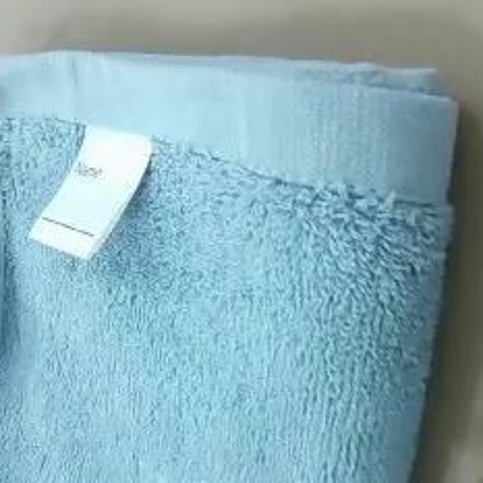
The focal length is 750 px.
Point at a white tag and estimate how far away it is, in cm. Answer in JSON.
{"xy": [96, 191], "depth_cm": 18.4}
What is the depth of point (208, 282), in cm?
16.5
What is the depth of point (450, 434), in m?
0.150
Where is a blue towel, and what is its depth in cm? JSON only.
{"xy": [212, 384], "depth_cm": 17.1}
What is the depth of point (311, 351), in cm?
14.8
